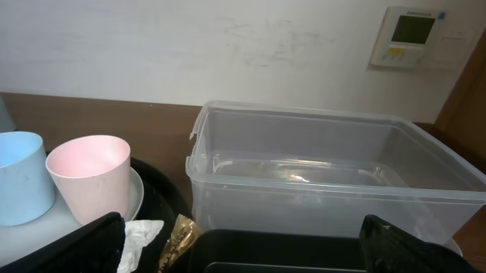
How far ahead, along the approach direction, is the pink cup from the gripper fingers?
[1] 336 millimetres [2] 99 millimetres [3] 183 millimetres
3
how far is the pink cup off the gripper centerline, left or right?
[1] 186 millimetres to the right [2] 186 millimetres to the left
2
